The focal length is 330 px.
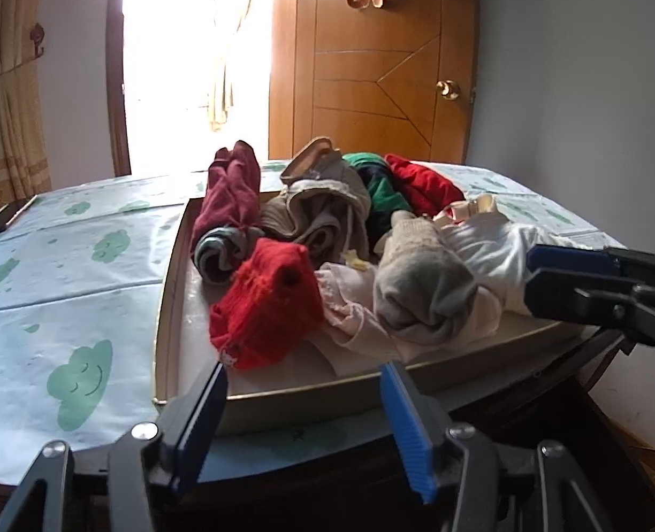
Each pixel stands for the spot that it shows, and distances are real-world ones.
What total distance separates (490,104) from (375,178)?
2.853 ft

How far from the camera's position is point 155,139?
7.510 ft

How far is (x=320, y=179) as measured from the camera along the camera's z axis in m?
0.273

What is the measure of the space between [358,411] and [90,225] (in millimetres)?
367

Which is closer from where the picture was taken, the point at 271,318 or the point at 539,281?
the point at 539,281

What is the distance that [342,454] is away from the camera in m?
0.127

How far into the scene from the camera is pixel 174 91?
2.222m

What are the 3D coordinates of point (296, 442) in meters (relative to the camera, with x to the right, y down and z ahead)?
(-0.013, 0.077, 0.127)

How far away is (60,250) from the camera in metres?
0.266

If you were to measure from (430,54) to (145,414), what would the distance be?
113.1 cm

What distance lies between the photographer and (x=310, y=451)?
0.124m

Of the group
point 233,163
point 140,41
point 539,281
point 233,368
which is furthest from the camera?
point 140,41

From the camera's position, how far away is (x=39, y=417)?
109mm

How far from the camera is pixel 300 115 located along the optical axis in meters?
1.319

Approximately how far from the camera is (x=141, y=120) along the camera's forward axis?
7.034 feet

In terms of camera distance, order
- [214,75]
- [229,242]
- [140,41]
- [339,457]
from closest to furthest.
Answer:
[339,457]
[229,242]
[140,41]
[214,75]

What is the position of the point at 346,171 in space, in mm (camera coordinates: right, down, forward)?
(18, -84, 286)

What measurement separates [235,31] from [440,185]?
2916 mm

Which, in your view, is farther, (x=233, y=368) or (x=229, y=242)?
(x=229, y=242)

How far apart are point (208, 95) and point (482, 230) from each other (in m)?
2.864

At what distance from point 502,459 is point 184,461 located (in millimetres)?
82

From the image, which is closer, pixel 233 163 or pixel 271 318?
pixel 271 318

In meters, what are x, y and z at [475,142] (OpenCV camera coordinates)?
(0.490, -0.407, 0.945)
